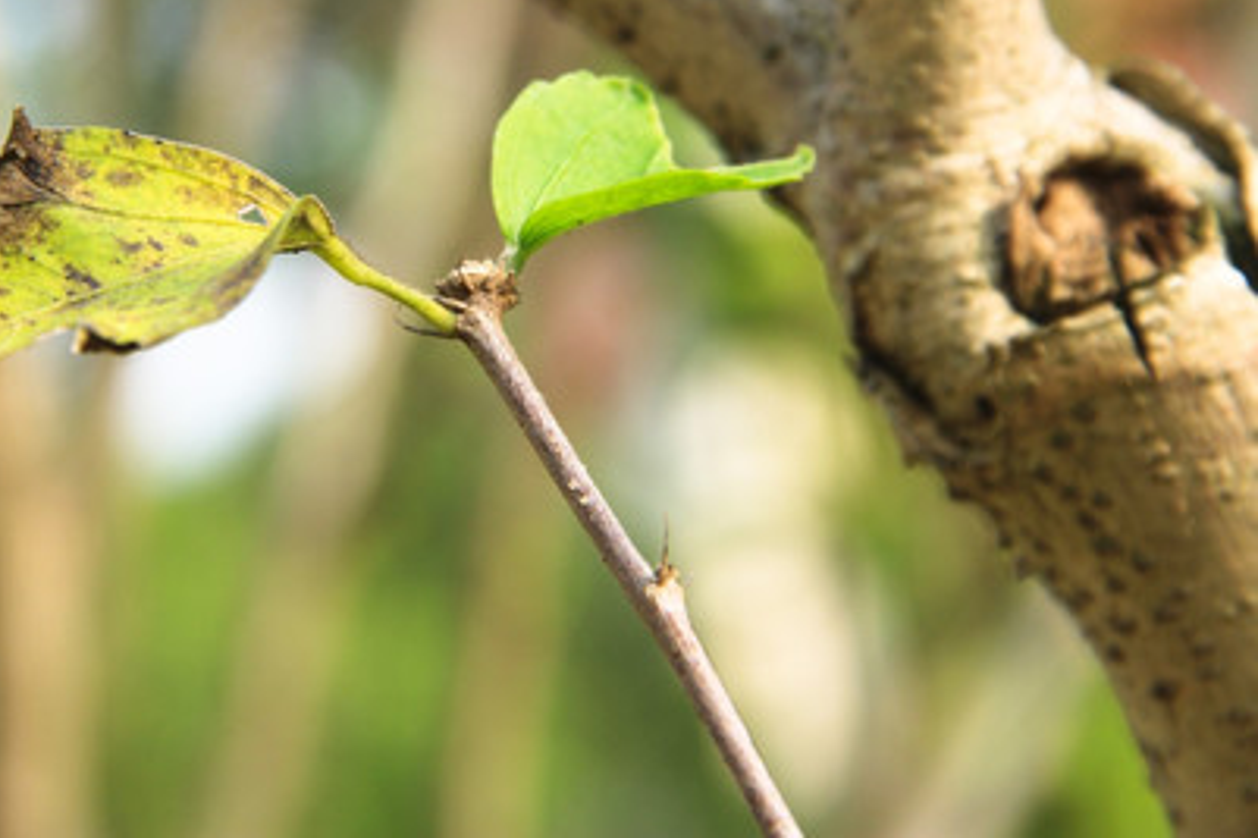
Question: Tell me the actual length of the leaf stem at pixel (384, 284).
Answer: 0.014 m

